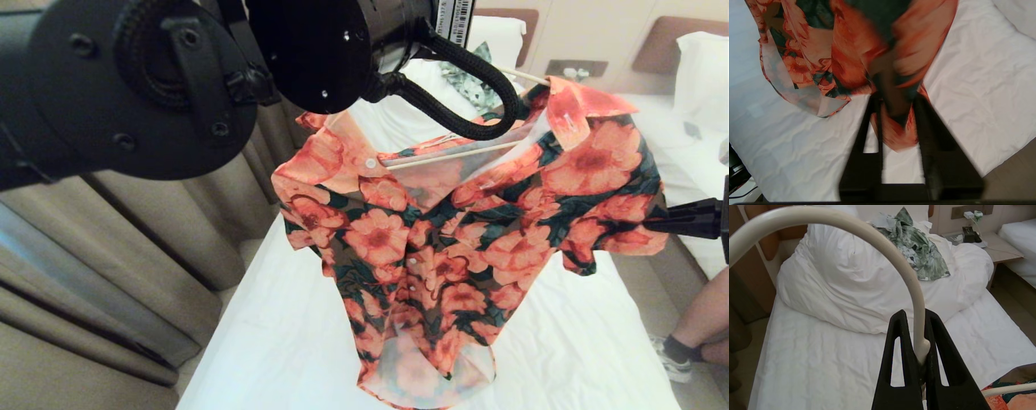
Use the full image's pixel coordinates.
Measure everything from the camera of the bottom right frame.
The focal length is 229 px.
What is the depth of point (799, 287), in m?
1.117
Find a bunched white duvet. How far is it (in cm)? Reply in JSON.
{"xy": [837, 286], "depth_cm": 103.0}
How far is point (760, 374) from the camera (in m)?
0.951
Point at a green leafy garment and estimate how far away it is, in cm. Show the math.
Pixel: (915, 246)
Opposite edges: (886, 214), (942, 277)
Size in pixels = sqrt((942 - 886)^2 + (277 - 214)^2) = 84 px
Physical size ≈ 37.7 cm
Distance from the camera = focal length * physical size / size in pixels = 229 * 37.7 / 84 = 102.8 cm
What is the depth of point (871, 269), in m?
0.941
